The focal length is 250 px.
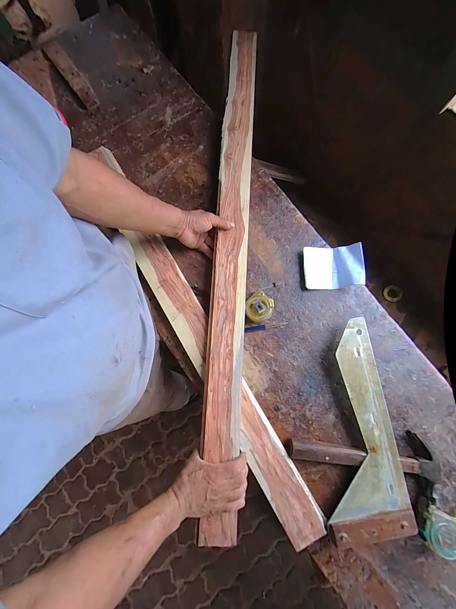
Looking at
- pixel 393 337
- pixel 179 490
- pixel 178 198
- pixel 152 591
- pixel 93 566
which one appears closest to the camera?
pixel 93 566

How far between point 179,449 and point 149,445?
0.153 meters

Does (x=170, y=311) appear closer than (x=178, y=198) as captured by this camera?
Yes

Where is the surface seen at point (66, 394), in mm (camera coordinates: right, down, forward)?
(-162, 90, 248)

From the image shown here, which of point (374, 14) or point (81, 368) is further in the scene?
point (374, 14)

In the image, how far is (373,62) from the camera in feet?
3.046

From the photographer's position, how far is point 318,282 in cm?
60.9

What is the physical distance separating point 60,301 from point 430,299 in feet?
5.305

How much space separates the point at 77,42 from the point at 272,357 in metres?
1.137

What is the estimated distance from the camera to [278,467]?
520mm

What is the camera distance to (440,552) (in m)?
0.472

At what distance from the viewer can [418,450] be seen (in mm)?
526

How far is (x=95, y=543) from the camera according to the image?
12.86 inches

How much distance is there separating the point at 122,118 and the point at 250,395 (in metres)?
0.818

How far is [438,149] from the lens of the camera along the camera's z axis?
844 millimetres

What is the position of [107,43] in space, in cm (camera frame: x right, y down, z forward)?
(-36.6, -79.0, 74.9)

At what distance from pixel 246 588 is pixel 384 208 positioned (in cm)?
181.9

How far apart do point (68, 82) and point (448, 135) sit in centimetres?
116.4

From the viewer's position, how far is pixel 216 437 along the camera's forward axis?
505mm

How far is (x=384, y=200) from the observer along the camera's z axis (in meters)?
1.131

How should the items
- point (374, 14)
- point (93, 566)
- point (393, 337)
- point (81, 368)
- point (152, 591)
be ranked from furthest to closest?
1. point (152, 591)
2. point (374, 14)
3. point (393, 337)
4. point (93, 566)
5. point (81, 368)

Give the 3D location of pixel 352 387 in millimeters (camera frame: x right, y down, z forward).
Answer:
(268, 179, 534)
